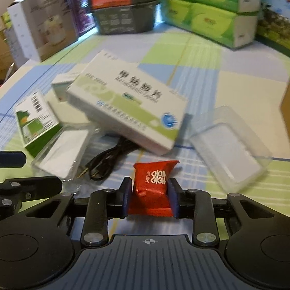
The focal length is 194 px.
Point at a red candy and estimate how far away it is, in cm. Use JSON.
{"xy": [151, 187], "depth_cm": 13.3}
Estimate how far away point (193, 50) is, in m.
0.36
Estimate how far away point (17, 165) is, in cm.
17.9
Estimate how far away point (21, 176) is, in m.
0.21
